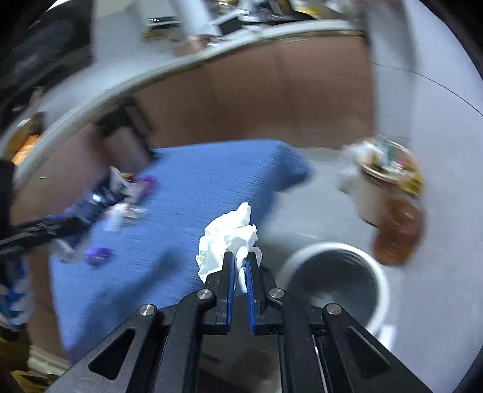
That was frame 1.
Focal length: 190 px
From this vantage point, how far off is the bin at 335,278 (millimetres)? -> roughly 436 millimetres
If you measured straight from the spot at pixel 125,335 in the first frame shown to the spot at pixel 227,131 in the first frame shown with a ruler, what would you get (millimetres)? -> roughly 1259 millimetres
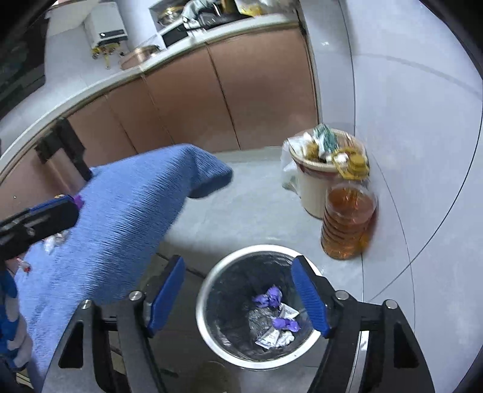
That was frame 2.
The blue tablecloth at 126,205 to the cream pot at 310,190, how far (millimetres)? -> roughly 562 millimetres
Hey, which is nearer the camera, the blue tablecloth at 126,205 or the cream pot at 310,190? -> the blue tablecloth
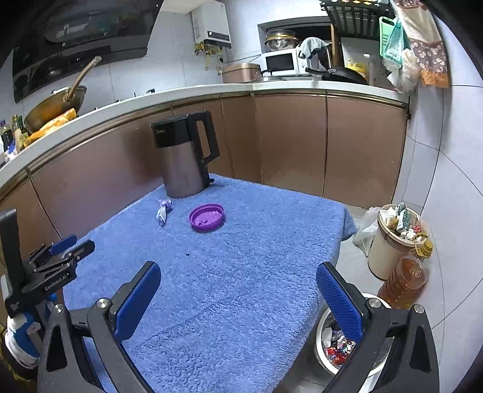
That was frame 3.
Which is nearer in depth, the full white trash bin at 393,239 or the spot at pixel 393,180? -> the full white trash bin at 393,239
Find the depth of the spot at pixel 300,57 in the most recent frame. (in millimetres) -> roughly 887 millimetres
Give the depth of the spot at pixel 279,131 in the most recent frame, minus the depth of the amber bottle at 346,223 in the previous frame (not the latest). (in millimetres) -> 608 millimetres
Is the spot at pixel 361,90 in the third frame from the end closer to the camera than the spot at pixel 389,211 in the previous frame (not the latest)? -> no
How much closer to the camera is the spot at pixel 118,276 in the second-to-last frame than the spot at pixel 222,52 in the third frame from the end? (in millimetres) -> 554 millimetres
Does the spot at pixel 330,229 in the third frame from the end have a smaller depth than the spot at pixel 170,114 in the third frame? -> no
